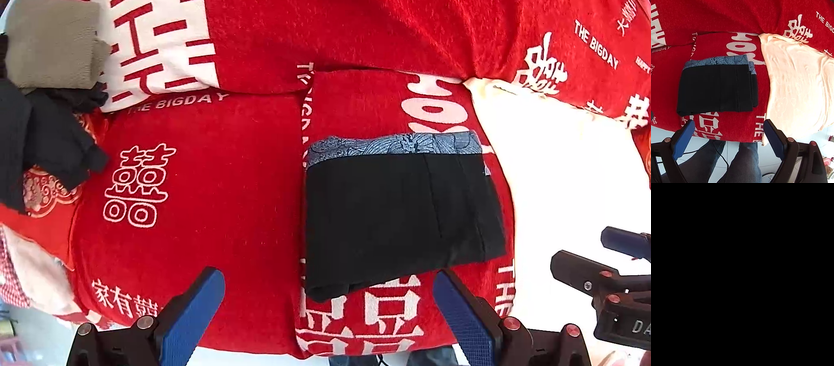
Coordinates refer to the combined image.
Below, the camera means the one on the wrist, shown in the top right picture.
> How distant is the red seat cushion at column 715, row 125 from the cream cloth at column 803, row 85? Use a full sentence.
distance from the cream cloth at column 803, row 85 to the red seat cushion at column 715, row 125 is roughly 41.7 cm
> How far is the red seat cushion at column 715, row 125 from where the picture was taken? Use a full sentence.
The depth at the red seat cushion at column 715, row 125 is 31.4 cm.
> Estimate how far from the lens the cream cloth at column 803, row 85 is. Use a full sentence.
The z-distance from the camera to the cream cloth at column 803, row 85 is 36.6 cm.
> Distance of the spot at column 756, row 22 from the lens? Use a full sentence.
The image puts the spot at column 756, row 22 at a depth of 35.0 cm.
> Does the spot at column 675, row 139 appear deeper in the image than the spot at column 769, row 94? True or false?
False
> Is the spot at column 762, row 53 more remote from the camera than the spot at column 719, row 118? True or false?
True
